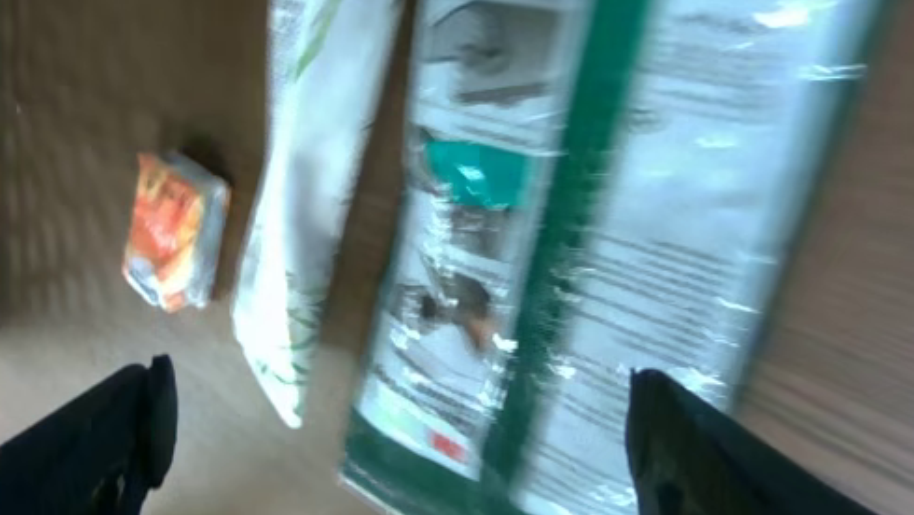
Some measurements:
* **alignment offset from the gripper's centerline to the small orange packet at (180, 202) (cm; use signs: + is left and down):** [+10.1, +6.1]
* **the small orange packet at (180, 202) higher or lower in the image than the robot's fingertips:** higher
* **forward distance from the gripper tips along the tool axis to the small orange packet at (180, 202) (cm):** 19.1
